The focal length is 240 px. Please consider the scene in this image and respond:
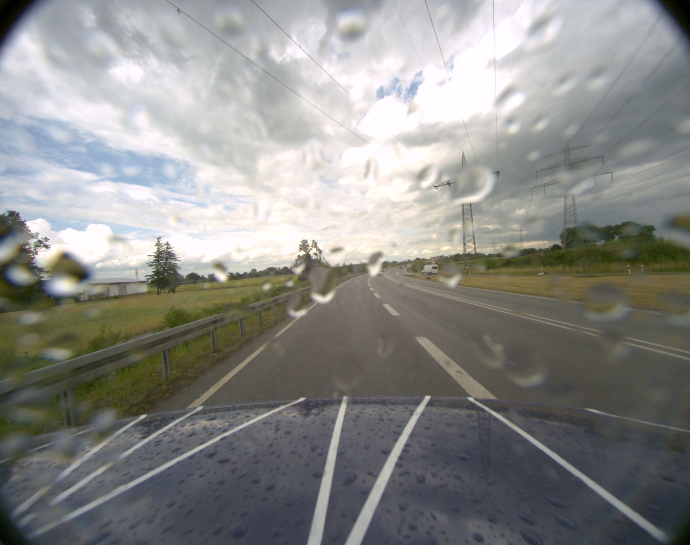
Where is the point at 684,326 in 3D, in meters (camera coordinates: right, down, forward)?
(8.74, 1.33, 6.26)

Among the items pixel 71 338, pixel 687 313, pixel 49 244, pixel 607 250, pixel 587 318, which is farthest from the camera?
pixel 49 244

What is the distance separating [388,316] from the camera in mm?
9020

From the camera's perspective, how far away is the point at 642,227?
197ft

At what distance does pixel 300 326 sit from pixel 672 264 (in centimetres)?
5164

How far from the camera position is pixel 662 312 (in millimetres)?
8145

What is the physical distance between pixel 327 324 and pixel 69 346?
19.0m

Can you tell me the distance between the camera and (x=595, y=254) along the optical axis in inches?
1650

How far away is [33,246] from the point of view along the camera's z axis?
66443 millimetres

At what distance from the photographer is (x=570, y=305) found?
10.2 m

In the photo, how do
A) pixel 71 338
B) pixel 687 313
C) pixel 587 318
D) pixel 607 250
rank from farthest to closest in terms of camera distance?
1. pixel 607 250
2. pixel 71 338
3. pixel 687 313
4. pixel 587 318

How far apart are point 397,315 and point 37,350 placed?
866 inches

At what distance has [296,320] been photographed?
8953 millimetres

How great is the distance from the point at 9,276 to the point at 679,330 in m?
103

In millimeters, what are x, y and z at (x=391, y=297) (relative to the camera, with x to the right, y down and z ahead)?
(2789, 1405, 15081)

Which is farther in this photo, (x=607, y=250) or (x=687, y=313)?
(x=607, y=250)

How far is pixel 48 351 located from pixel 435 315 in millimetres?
22288

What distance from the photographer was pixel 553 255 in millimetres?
46768

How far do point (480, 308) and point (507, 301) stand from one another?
264cm

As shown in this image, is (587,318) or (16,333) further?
(16,333)

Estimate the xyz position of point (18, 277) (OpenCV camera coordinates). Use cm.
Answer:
(-7834, 46, 5789)

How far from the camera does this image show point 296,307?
1250cm

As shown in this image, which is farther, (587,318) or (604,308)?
(604,308)
